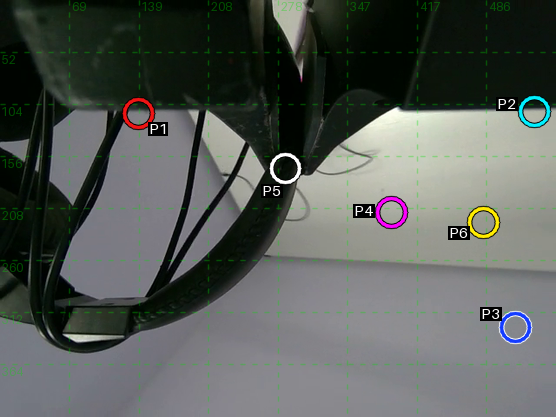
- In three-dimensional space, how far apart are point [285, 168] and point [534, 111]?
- 53.2cm
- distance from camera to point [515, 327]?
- 54.3cm
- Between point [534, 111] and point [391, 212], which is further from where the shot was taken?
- Point [391, 212]
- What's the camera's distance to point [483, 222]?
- 61.4cm
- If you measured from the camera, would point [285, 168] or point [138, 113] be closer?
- Point [285, 168]
